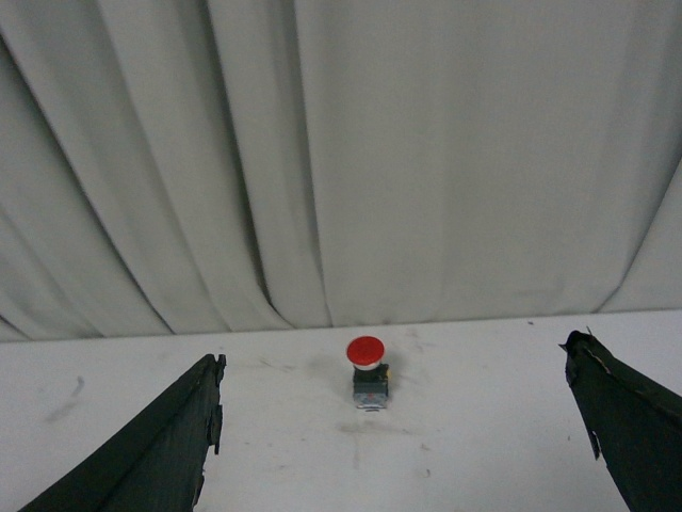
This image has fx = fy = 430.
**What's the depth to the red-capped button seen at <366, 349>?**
approx. 41.8 centimeters

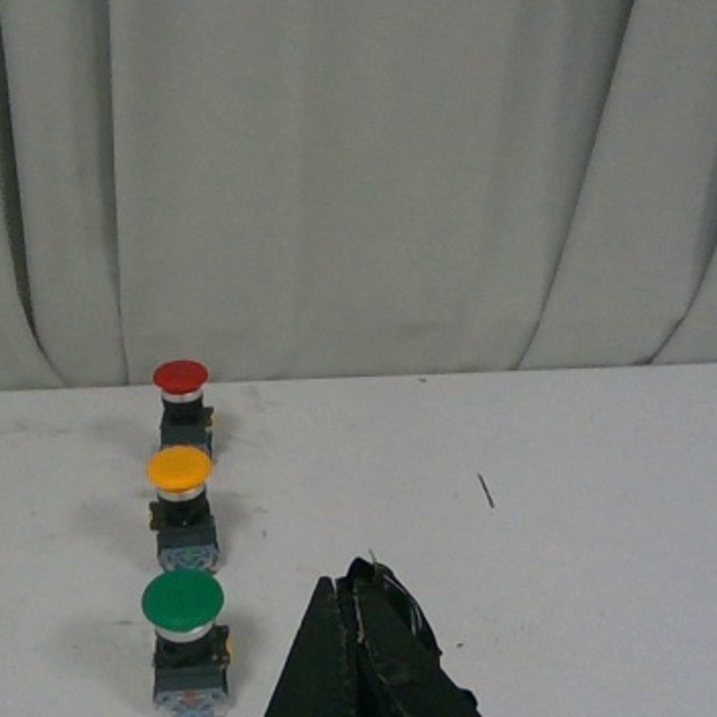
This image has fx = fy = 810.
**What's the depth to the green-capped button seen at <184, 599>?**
approx. 37.5 centimeters

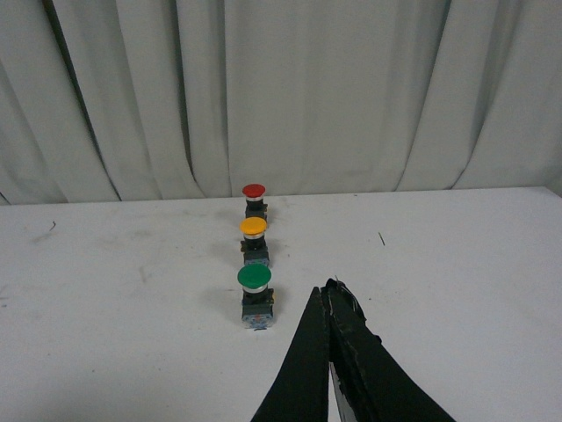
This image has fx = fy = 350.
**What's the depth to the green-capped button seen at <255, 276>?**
approx. 39.0 centimeters

